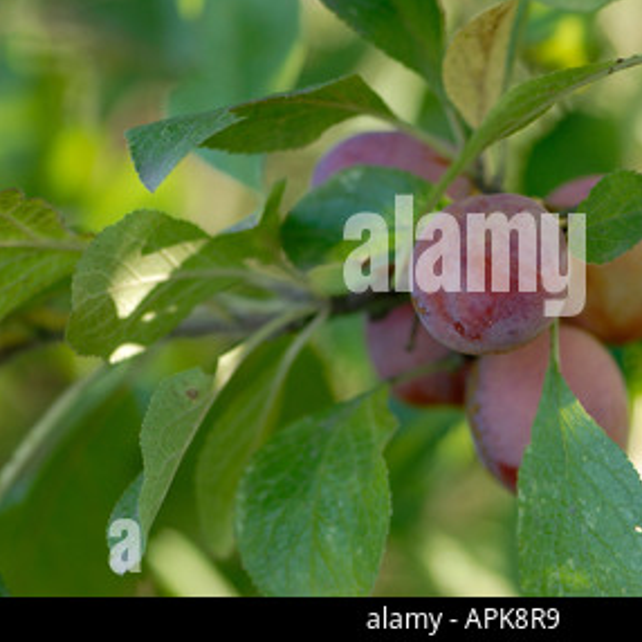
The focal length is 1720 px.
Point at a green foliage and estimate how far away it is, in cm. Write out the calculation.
Position in the image: (252, 126)
Edges: (131, 153), (378, 97)
Apparent size = √((378 - 131)² + (153 - 97)²) = 253 px
Actual size ≈ 5.0 cm
Depth = focal length · actual size / apparent size = 1720 · 5.0 / 253 = 34.0 cm
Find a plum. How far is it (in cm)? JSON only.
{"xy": [622, 281], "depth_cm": 35.9}
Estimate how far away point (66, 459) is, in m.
0.432
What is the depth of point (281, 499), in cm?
34.3
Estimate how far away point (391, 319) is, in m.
0.382
